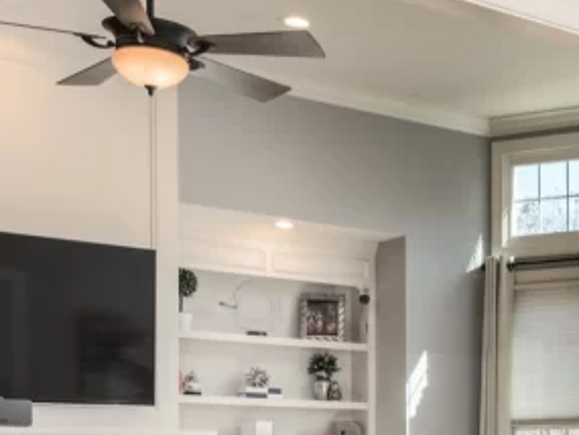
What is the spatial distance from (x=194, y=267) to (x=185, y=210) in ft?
1.46

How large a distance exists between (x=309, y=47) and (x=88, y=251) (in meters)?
2.00

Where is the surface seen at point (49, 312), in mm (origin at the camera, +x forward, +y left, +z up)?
(6357, 1231, -485)

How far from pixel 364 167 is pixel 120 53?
3.61m

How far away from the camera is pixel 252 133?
25.4 feet

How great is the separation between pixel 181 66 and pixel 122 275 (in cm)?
187

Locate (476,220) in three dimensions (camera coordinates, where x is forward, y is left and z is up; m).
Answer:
(8.94, -1.32, -0.02)

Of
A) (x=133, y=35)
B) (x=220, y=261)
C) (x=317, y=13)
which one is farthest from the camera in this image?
(x=220, y=261)

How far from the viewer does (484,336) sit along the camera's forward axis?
8749 mm

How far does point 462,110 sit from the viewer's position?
876cm

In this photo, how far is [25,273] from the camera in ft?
20.6

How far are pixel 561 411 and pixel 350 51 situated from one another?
9.55 feet

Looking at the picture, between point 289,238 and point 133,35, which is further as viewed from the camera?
point 289,238

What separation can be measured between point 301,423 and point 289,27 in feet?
9.28

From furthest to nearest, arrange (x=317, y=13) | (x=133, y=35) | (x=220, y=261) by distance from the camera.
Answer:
(x=220, y=261)
(x=317, y=13)
(x=133, y=35)

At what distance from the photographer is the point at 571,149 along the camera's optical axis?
8673mm

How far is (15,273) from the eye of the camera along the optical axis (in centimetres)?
624

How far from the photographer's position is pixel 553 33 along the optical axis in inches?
147

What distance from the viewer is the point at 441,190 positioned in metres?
8.76

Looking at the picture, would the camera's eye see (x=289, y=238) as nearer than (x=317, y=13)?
No

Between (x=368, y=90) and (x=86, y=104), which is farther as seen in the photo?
(x=368, y=90)

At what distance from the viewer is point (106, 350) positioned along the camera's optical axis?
6.54 m

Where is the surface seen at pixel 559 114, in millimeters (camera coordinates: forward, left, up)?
(8708, -1853, 705)
